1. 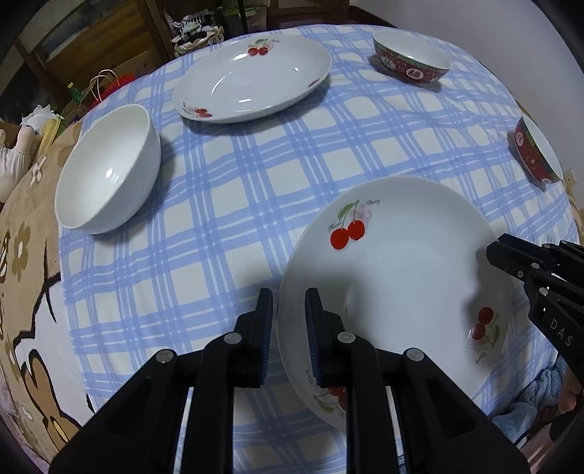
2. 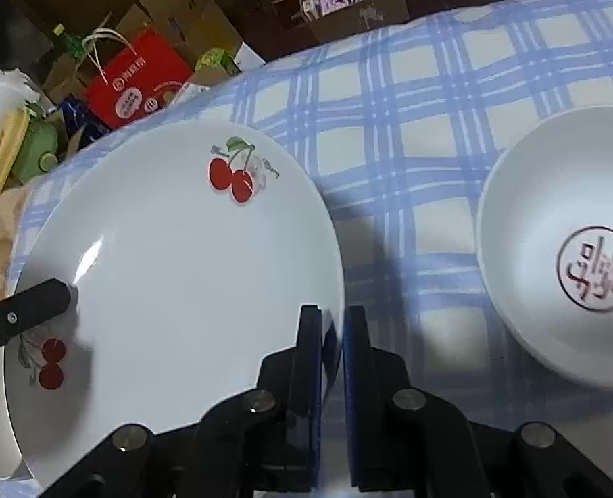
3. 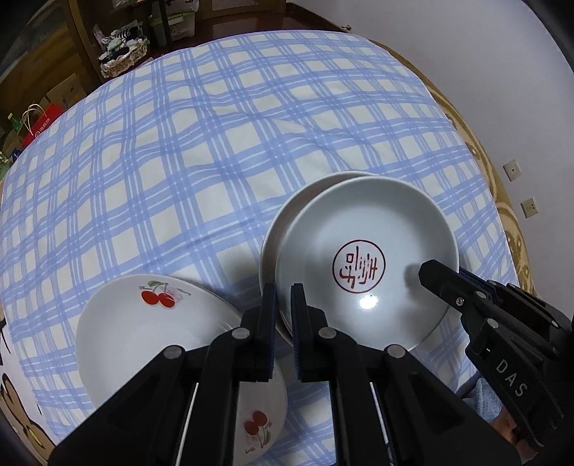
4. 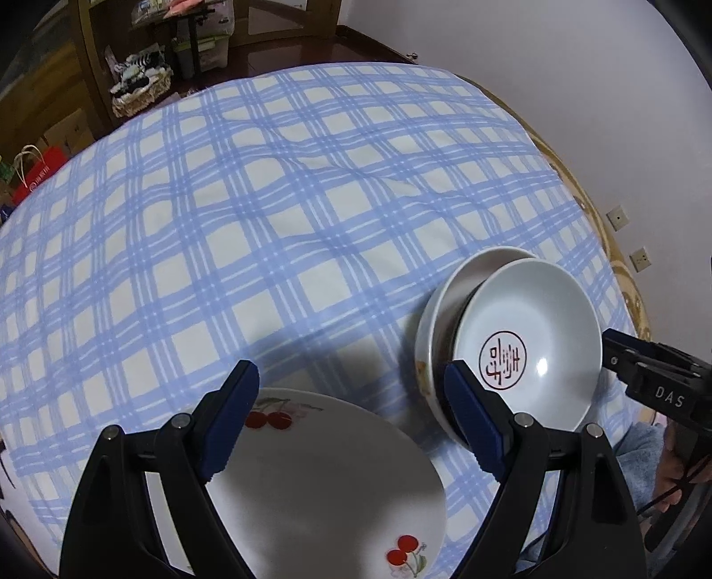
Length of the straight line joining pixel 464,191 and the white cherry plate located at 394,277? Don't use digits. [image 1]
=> One hundred twenty-four millimetres
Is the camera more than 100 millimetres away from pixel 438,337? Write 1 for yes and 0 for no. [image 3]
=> 1
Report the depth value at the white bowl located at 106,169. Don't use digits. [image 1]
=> One hundred eighty-five millimetres
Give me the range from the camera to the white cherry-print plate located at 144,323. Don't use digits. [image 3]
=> One hundred fifty-five millimetres
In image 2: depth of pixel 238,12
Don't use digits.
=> One thousand one hundred fifty-six millimetres
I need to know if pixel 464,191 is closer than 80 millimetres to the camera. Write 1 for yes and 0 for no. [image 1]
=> 0
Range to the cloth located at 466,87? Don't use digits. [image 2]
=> Two hundred seventeen millimetres
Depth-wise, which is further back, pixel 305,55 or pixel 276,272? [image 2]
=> Pixel 305,55
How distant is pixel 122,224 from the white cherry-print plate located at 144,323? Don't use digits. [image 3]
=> Ninety-six millimetres
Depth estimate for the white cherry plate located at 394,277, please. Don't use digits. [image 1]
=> One hundred fifty-two millimetres
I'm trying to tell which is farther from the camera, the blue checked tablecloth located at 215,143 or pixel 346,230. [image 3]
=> The blue checked tablecloth located at 215,143
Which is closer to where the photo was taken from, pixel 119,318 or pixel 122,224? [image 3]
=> Pixel 119,318
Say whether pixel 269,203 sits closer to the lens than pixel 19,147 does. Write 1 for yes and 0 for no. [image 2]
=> 1
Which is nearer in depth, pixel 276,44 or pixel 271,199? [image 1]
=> Pixel 271,199
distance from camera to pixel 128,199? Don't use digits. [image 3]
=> One hundred eighty-one millimetres
